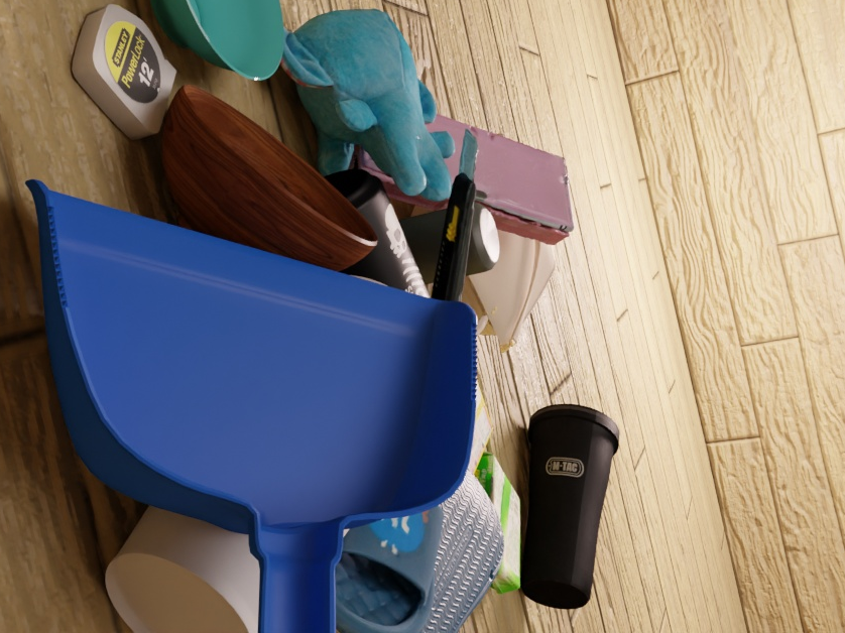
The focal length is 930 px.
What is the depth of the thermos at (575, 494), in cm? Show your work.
Edges: (574, 404), (565, 609)
Actual span across the view ≈ 23.0 cm
Span in pixels = √((574 - 565)² + (609 - 404)²) = 205 px
Depth = focal length · actual span / span in pixels = 930 · 23.0 / 205 = 104.3 cm
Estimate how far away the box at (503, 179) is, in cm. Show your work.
Edges: (355, 152), (573, 214)
Actual span across the view ≈ 20.7 cm
Span in pixels = √((573 - 355)² + (214 - 152)²) = 227 px
Depth = focal length · actual span / span in pixels = 930 · 20.7 / 227 = 84.8 cm
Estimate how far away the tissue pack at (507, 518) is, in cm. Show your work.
Edges: (491, 452), (510, 591)
Actual span across the view ≈ 13.7 cm
Span in pixels = √((510 - 491)² + (591 - 452)²) = 140 px
Depth = focal length · actual span / span in pixels = 930 · 13.7 / 140 = 91.0 cm
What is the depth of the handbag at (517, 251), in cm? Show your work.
Edges: (529, 146), (440, 297)
Actual span across the view ≈ 17.6 cm
Span in pixels = √((529 - 440)² + (297 - 146)²) = 175 px
Depth = focal length · actual span / span in pixels = 930 · 17.6 / 175 = 93.5 cm
